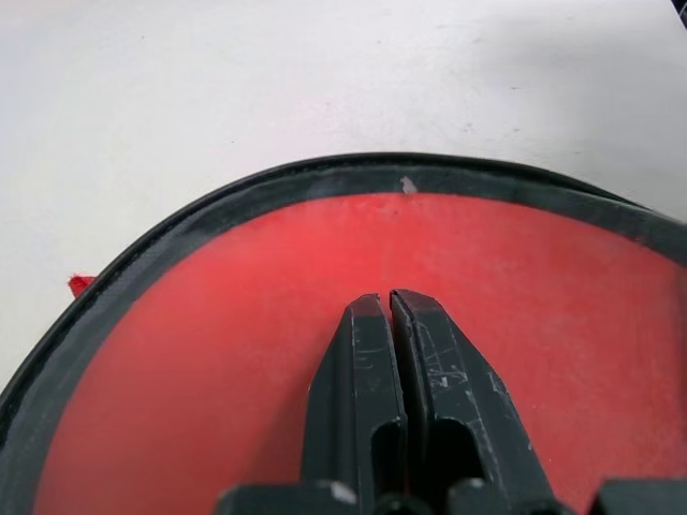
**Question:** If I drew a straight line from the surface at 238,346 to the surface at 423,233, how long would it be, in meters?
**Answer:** 0.061 m

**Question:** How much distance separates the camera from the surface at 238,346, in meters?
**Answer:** 0.106 m

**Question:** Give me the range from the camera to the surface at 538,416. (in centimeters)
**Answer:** 9.2 cm

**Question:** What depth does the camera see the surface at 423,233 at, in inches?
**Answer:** 4.9 in

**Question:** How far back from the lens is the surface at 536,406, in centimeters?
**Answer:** 9.3 cm

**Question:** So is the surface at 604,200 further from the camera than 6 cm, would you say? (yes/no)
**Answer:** yes

